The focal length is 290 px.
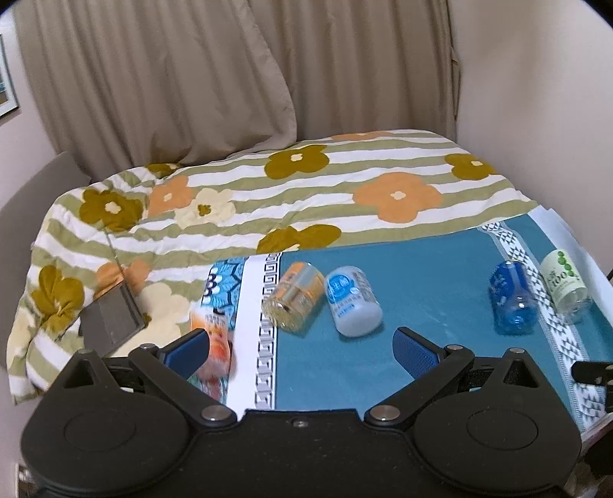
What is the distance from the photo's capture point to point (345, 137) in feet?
4.11

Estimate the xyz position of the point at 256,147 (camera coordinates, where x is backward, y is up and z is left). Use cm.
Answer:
(-132.0, 58.4, 21.6)

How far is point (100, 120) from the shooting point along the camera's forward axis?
3.544 feet

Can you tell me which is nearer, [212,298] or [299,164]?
[212,298]

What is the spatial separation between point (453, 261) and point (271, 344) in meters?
0.32

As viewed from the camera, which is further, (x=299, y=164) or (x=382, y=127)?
(x=382, y=127)

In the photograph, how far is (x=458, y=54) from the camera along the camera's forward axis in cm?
96.3

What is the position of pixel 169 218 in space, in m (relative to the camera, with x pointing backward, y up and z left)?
(-1.023, 0.184, 0.509)

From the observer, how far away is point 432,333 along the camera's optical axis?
1.130ft

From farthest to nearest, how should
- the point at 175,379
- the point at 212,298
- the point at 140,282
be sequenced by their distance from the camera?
the point at 140,282 → the point at 212,298 → the point at 175,379

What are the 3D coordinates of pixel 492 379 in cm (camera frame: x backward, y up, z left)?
(-7.0, -3.6, -6.0)

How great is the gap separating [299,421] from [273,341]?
1.075 ft

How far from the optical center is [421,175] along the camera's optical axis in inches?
37.12

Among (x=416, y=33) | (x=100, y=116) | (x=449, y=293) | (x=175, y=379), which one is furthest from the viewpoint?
(x=100, y=116)

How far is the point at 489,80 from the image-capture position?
0.85 m

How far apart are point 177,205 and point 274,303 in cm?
91.9

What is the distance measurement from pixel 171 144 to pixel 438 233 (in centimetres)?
139.1

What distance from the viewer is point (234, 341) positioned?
15.21 inches

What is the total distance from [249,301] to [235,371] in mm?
116

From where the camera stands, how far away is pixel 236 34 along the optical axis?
3.000 ft

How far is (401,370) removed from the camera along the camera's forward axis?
319 millimetres

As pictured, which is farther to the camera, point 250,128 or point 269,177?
point 250,128

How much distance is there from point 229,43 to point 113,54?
612 mm
